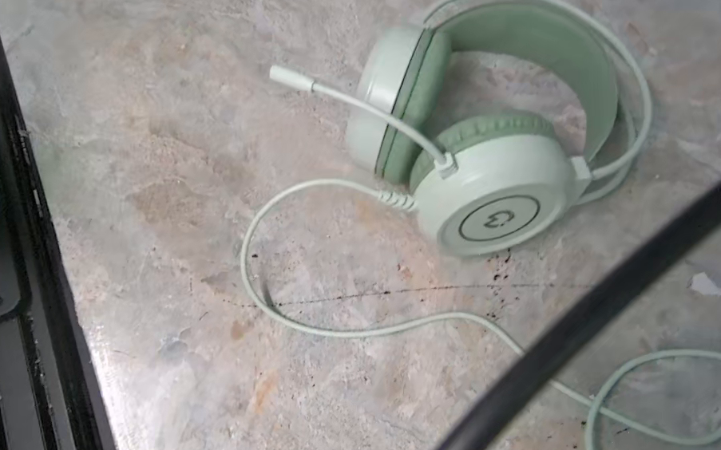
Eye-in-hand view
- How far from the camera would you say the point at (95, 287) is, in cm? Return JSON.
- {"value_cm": 37.9}
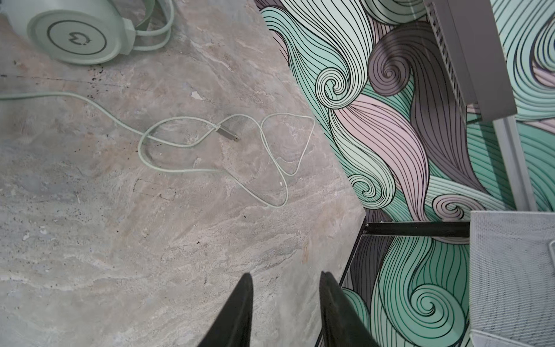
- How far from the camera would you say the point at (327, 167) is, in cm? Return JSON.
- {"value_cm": 61.1}
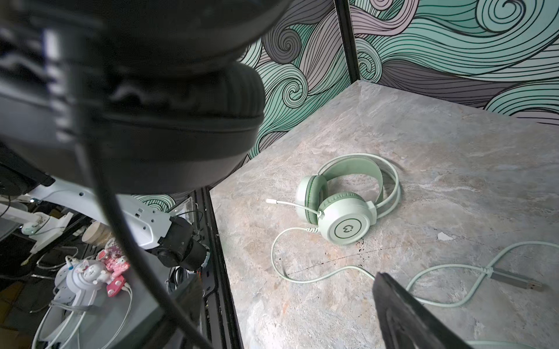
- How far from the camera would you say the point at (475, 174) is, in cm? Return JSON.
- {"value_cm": 38.3}
